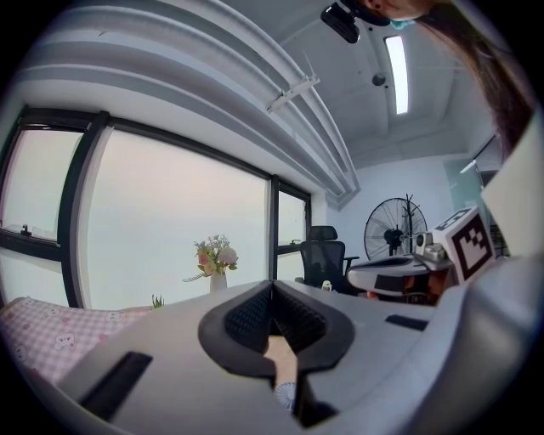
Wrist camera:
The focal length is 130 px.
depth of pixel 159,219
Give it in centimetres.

Approximately 71.7 centimetres

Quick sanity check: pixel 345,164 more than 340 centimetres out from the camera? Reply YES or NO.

NO

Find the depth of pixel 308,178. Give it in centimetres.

Approximately 159.9 centimetres

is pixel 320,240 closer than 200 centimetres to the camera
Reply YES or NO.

YES

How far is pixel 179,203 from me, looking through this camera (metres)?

Approximately 0.828 metres

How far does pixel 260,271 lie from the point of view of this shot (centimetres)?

Approximately 133.8 centimetres

